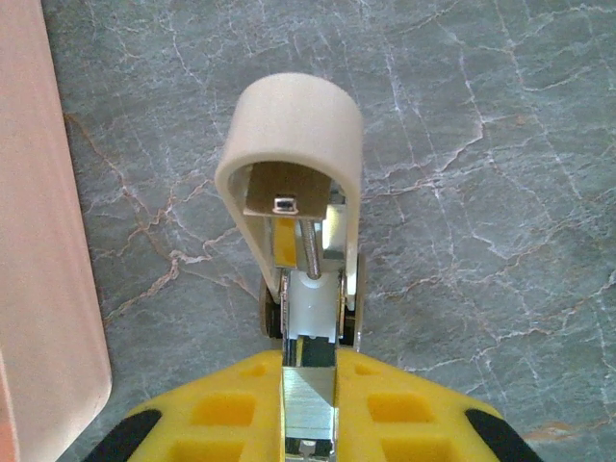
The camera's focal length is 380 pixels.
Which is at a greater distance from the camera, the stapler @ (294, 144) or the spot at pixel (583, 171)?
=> the spot at pixel (583, 171)
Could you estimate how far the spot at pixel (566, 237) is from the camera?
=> 11.1 centimeters
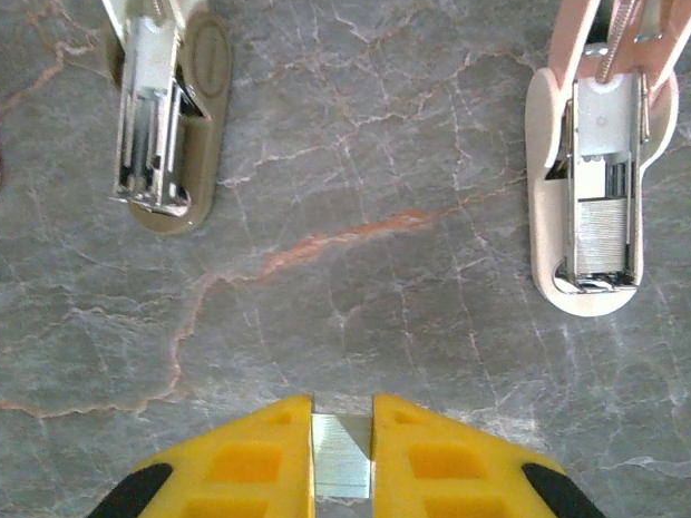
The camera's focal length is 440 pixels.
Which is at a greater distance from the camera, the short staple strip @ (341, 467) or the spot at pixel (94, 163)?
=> the spot at pixel (94, 163)
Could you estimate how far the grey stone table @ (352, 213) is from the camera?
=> 13.6 centimeters
